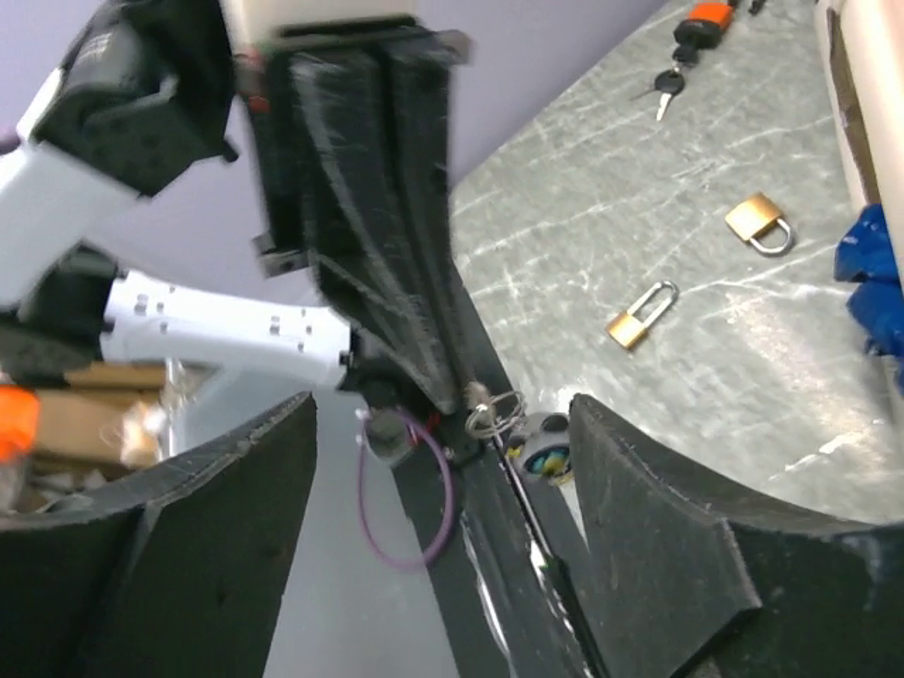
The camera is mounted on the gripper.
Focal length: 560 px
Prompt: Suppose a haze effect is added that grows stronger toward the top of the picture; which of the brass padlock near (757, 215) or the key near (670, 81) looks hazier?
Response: the key

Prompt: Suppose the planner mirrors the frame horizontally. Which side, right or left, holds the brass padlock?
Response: left

